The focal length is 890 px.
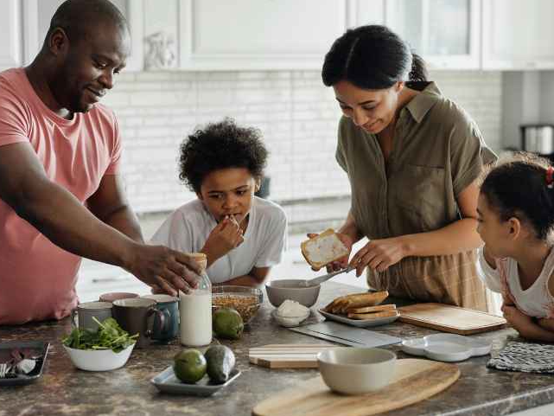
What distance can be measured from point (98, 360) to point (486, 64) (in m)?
3.95

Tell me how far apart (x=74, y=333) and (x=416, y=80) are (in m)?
1.48

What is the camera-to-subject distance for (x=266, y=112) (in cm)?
515

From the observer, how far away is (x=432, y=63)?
16.7 ft

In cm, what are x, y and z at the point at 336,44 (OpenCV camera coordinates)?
(18, -48, 265)

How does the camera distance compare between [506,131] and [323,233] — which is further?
[506,131]

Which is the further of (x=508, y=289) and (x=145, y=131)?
(x=145, y=131)

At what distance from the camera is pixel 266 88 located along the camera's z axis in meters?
5.14

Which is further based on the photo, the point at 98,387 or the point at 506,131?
the point at 506,131

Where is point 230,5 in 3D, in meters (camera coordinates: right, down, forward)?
(-0.23, -0.98, 4.35)

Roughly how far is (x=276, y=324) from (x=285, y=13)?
8.14 ft

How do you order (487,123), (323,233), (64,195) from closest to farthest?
1. (64,195)
2. (323,233)
3. (487,123)

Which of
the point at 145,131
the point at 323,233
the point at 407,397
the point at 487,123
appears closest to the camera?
the point at 407,397

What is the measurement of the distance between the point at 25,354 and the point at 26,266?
0.37m

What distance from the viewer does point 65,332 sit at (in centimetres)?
231

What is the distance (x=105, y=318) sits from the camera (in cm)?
213

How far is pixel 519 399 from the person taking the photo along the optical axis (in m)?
1.80

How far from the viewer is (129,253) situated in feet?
6.83

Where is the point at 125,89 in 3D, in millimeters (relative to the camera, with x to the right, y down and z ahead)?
(-789, -618, 4666)

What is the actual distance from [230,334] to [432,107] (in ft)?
3.31

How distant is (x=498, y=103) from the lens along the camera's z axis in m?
6.07

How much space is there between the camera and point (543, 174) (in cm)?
224

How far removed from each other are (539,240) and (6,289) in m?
1.38
